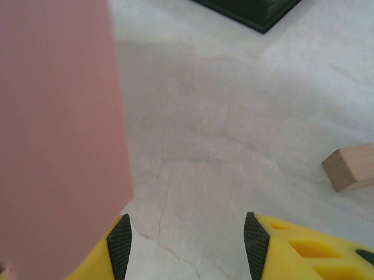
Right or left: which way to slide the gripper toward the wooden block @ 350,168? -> Right
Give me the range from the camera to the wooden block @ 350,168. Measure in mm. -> 182 mm
